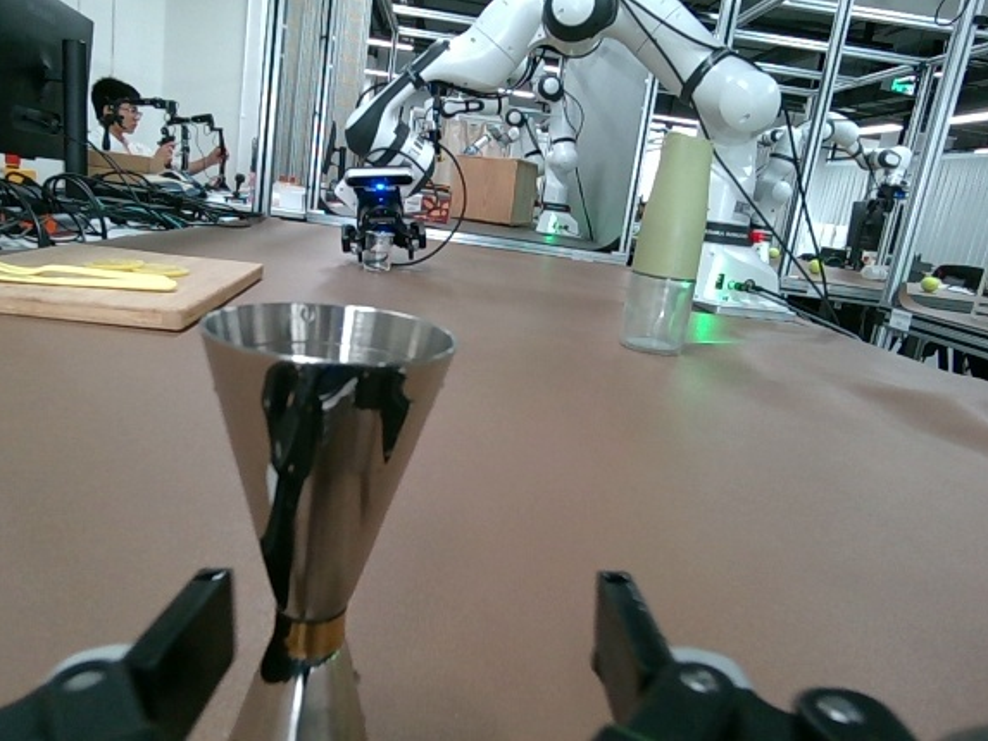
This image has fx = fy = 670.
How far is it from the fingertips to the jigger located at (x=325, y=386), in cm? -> The jigger located at (x=325, y=386) is 8.2 cm away.
